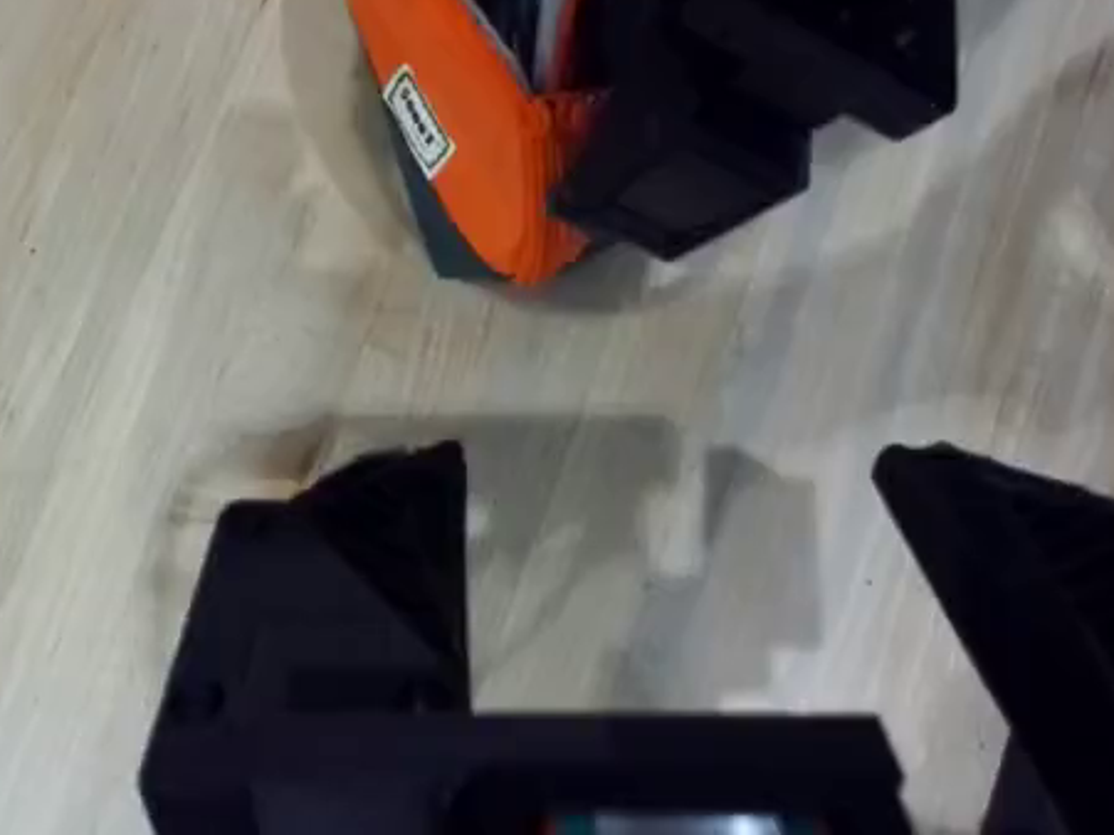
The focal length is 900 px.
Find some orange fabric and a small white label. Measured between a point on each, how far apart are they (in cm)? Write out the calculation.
Orange fabric: pixel (517, 132), depth ≈ 28.4 cm
Small white label: pixel (431, 144), depth ≈ 32.6 cm
Offset across the image ≈ 3.0 cm
Depth offset = 32.6 - 28.4 = 4.2 cm
Straight-line distance = √(offset across the image² + depth offset²) = √(3.0² + 4.2²) = 5.2 cm
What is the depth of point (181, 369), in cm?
35.6
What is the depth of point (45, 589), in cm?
34.5
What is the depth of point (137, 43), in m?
0.37
